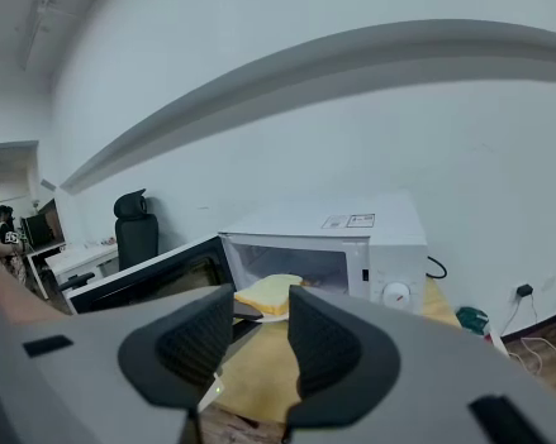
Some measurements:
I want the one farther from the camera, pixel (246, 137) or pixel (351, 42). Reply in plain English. Comparing pixel (246, 137) with pixel (351, 42), the object at greater depth is pixel (246, 137).
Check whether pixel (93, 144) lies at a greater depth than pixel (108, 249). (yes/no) no
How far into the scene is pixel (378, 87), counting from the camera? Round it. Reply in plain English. In this image, the depth of pixel (378, 87) is roughly 0.54 m.
